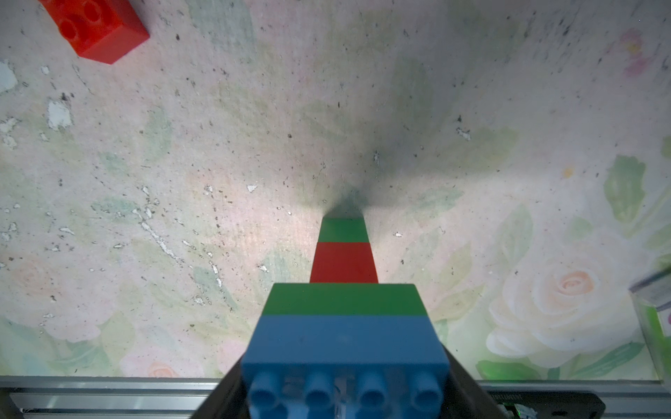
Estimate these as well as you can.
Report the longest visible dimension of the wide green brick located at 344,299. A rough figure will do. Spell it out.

two inches

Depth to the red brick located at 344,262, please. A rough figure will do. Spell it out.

five inches

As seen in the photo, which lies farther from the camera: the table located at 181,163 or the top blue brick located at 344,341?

the table

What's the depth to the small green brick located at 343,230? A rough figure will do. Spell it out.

six inches

